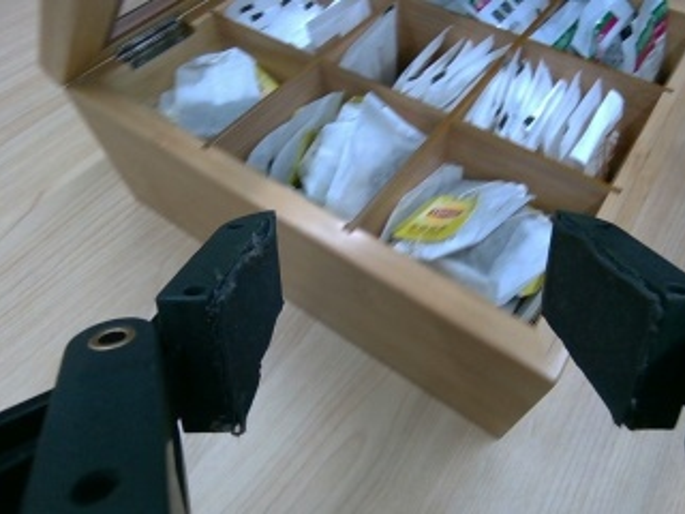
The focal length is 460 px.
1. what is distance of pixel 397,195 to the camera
The depth is 17.8 centimeters.
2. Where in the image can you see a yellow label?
442,217
